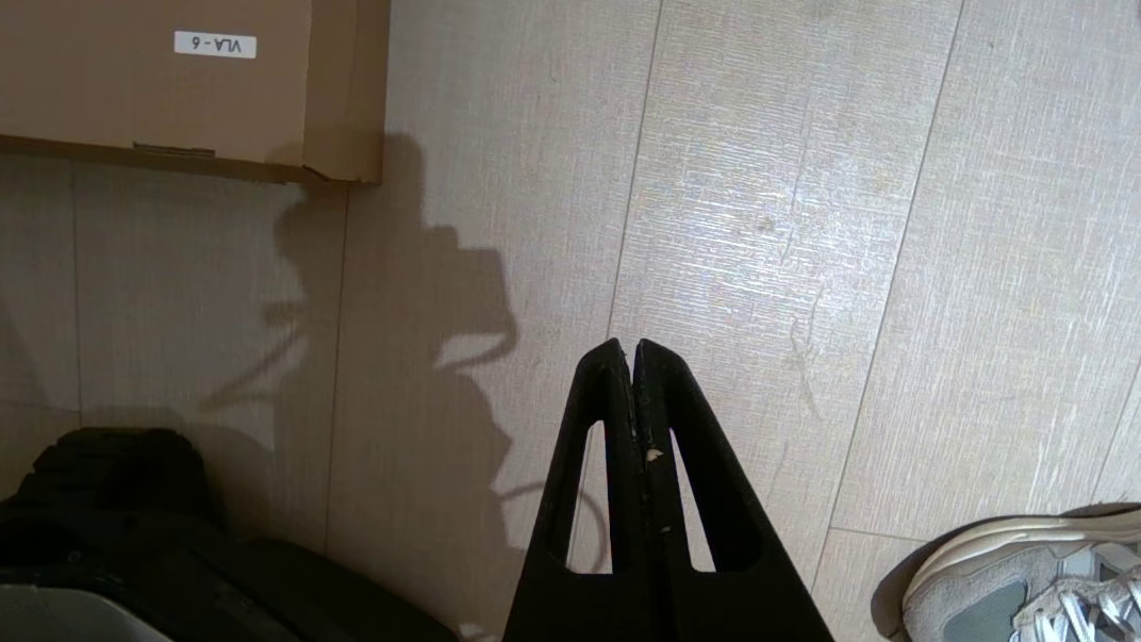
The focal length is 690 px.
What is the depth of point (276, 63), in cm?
34.5
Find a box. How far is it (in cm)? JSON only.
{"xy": [213, 86], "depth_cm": 34.6}
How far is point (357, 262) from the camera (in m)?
0.53
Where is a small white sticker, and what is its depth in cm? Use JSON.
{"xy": [199, 44], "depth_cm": 34.3}
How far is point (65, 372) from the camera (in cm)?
53.8
